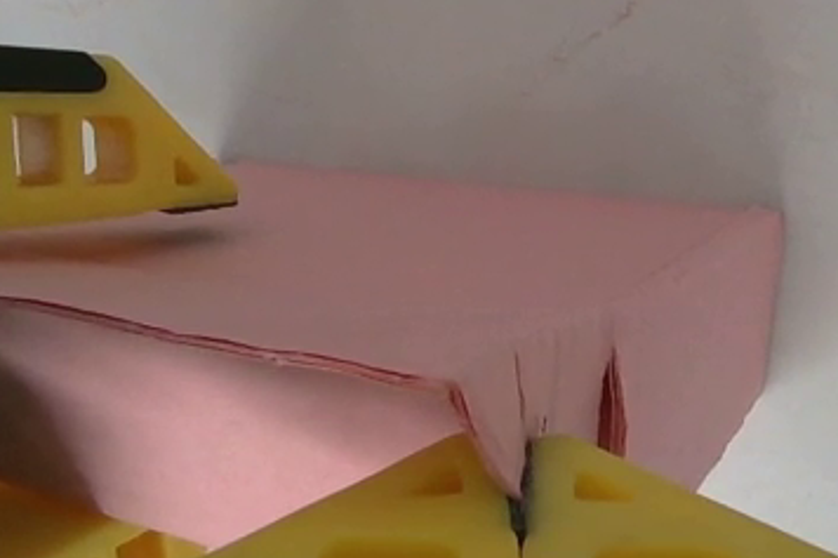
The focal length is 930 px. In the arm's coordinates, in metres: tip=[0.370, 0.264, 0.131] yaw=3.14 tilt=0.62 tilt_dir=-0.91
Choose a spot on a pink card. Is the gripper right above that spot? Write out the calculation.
Pink card: pixel (182, 373)
Where the gripper would land: (631, 405)
Offset right in the picture ≈ -0.050 m
Offset up in the picture ≈ 0.006 m
Picture right, in the arm's axes = (cos(yaw), sin(yaw)) = (cos(3.14), sin(3.14)) = (-1.000, 0.002)
Picture up, in the arm's axes = (-sin(yaw), cos(yaw)) = (-0.002, -1.000)
Move = offset right × picture right + offset up × picture up = -0.050 × (-1.000, 0.002) + 0.006 × (-0.002, -1.000) = (0.050, -0.006) m
New position = tip + move = (0.370, 0.264) + (0.050, -0.006) = (0.420, 0.258) m
Length of the move = √(0.050² + (-0.006)²) = 0.050 m
Lined up (within 0.02 m)? 0.050 ≥ 0.02, so no
